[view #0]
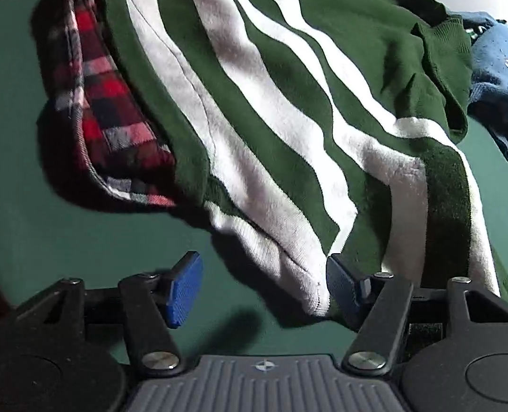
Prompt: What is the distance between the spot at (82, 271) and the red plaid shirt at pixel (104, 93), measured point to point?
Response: Estimated: 0.099 m.

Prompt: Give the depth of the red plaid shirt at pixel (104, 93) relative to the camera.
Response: I'd say 0.180 m.

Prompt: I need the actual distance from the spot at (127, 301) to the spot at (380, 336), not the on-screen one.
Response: approx 0.059 m

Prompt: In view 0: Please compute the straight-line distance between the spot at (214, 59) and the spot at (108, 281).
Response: Roughly 0.163 m in a straight line.

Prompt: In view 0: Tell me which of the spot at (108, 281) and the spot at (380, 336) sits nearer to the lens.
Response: Pretty sure it's the spot at (380, 336).

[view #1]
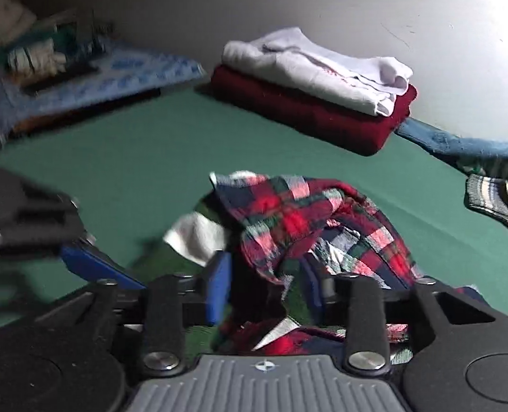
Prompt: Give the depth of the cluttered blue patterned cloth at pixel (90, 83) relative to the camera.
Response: It's about 0.597 m away.

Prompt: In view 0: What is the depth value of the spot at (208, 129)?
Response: 0.203 m or so.

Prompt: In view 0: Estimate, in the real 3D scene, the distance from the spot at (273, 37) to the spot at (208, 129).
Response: 0.109 m or so.

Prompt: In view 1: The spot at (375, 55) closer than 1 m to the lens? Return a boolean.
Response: True

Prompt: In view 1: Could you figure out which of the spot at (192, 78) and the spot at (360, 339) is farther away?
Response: My answer is the spot at (192, 78).

